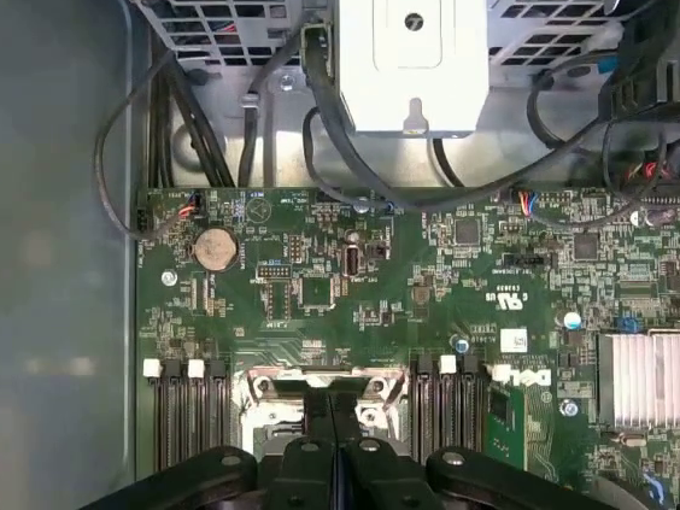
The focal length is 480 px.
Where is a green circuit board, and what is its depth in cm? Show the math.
Location: (279, 277)
Edge pixels: (137, 325), (598, 351)
Size in pixels = √((598 − 137)² + (351 − 325)²) = 462 px
Physical size ≈ 22.6 cm
Distance from the camera = focal length × physical size / size in pixels = 480 × 22.6 / 462 = 23.5 cm
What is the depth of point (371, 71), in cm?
15.4
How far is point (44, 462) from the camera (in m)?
0.156
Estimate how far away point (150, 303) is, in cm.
23.5
